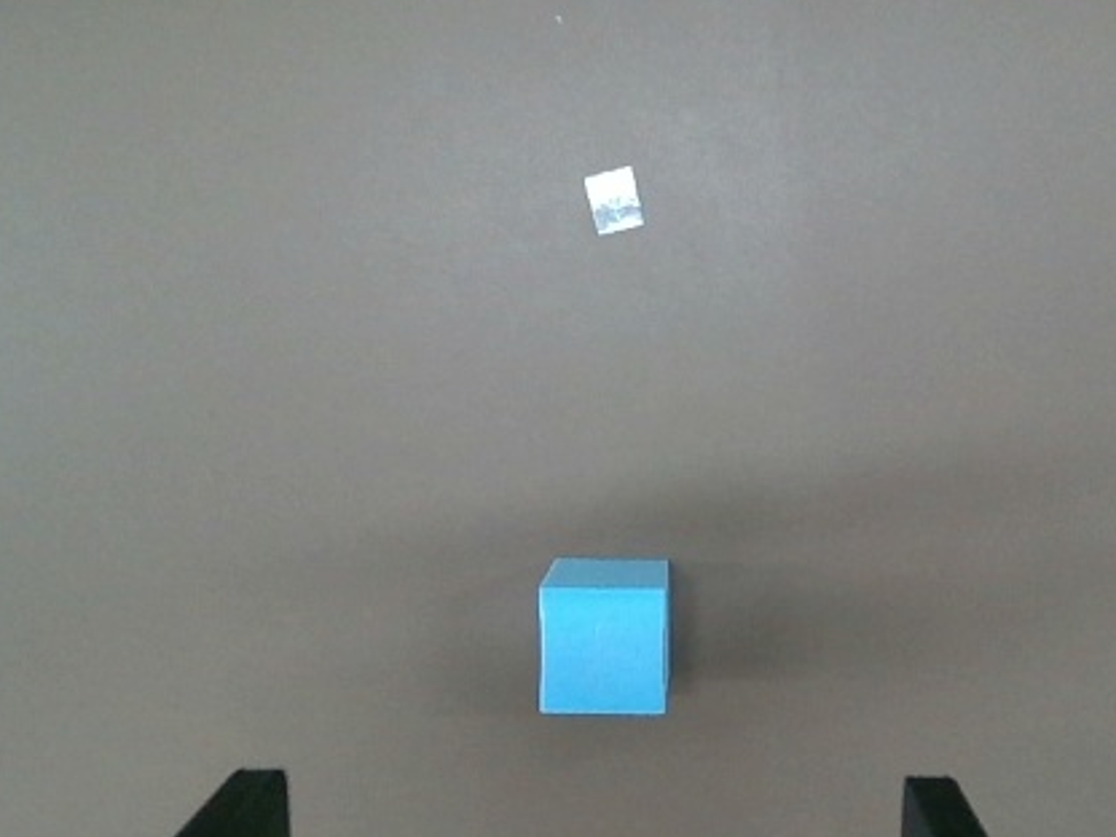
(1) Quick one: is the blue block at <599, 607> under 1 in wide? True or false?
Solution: false
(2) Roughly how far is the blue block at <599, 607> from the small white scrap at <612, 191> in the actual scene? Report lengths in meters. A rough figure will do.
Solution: The straight-line distance between the blue block at <599, 607> and the small white scrap at <612, 191> is 0.21 m.
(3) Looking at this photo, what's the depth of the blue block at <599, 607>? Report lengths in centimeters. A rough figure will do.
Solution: The blue block at <599, 607> lies at roughly 49 cm from the camera.
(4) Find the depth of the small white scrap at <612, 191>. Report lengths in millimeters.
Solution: In this image, the depth of the small white scrap at <612, 191> is roughly 526 mm.
